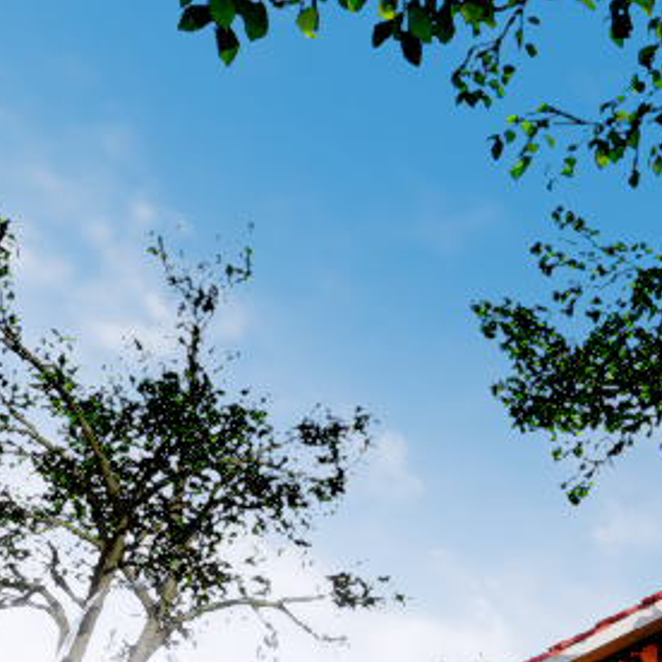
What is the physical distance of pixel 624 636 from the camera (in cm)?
675

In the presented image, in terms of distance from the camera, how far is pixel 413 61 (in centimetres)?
265

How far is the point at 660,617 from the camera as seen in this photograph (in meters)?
6.63

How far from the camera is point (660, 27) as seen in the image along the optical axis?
6080 mm

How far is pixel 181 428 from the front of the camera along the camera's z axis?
3382cm

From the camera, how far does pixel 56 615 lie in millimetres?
34483
